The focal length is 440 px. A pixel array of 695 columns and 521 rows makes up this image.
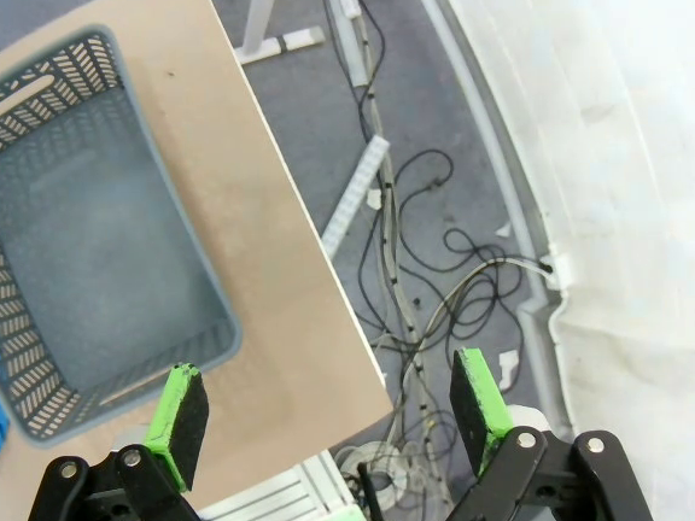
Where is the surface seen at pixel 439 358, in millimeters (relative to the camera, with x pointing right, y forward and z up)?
(330, 1515, -350)

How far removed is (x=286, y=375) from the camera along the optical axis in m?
0.46

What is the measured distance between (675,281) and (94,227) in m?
1.40

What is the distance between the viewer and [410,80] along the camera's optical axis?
1456mm

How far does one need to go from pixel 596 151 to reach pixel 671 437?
1065 mm

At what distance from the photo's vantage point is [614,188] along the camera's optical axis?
1159 mm

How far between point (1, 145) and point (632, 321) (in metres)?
1.67

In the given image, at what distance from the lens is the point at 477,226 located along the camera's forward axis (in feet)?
5.08

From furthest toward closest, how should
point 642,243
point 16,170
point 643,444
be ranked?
point 643,444 > point 642,243 > point 16,170

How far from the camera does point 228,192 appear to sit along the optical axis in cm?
43.5

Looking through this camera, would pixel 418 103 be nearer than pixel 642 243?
No

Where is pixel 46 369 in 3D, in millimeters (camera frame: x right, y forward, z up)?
(-309, 365, -110)

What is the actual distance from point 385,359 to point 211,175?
1.14m

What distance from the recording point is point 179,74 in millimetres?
415

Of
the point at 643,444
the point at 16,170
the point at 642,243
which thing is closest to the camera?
the point at 16,170

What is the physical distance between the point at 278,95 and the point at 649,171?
1.15 m

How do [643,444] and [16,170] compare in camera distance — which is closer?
[16,170]

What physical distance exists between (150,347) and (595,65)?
1260mm

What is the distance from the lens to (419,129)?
1.47 meters

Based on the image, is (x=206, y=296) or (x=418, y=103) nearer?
(x=206, y=296)

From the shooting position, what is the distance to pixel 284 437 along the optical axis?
1.509ft

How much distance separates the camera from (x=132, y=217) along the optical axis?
406 millimetres

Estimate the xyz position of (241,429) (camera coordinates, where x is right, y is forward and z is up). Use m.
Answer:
(-0.116, 0.447, -0.186)
